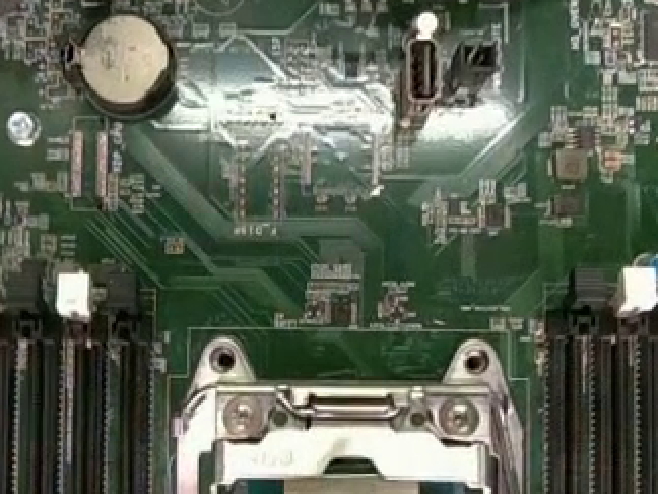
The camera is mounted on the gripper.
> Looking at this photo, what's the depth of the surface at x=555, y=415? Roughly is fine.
approximately 175 mm
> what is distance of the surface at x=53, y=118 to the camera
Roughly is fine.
approximately 185 mm
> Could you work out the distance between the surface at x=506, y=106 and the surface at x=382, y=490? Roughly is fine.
approximately 90 mm
